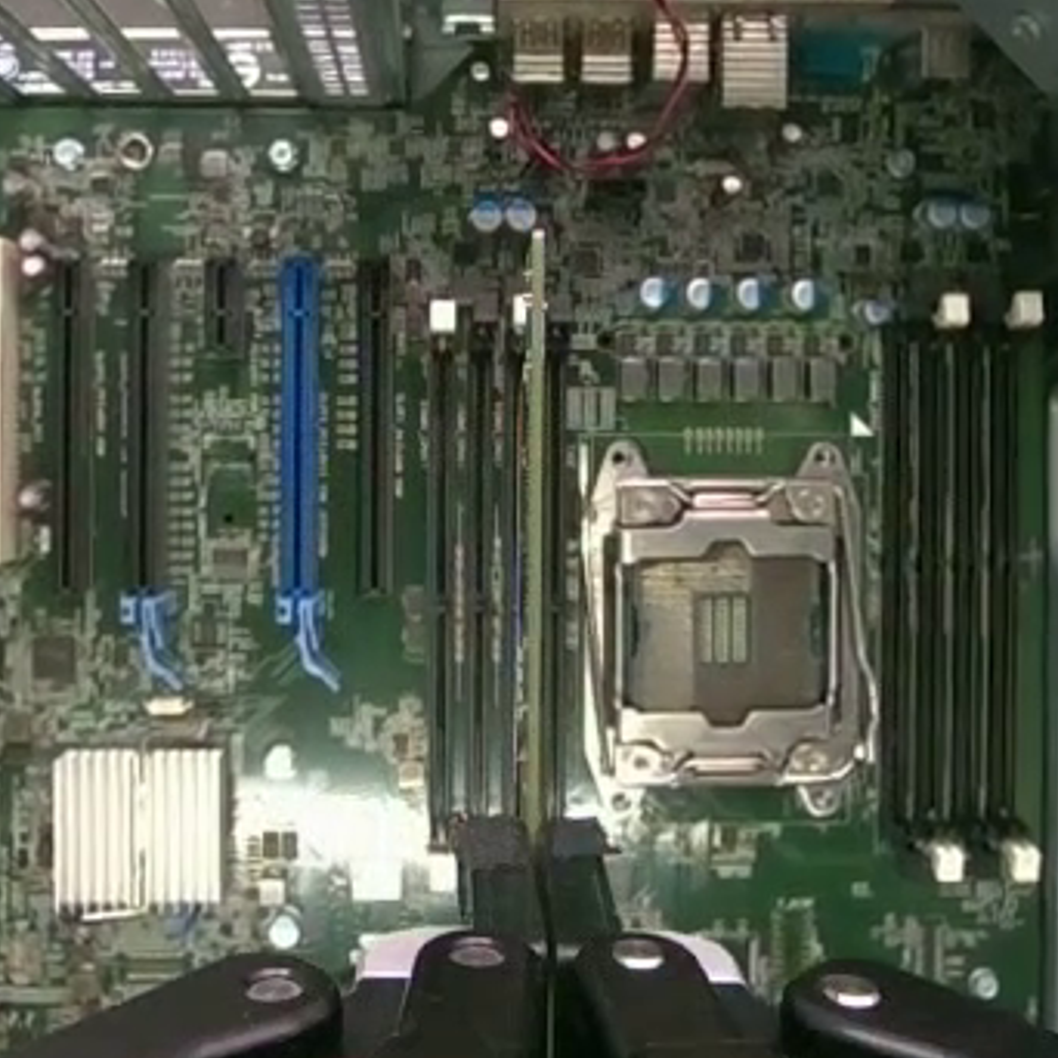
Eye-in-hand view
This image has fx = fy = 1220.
what depth is the CPU socket at
Give it in cm. 33.2 centimetres
Is the CPU socket more than 14 centimetres wide, edge to edge? no
Looking at this photo, what's the depth of the motherboard? Give it in cm. 32.9 centimetres
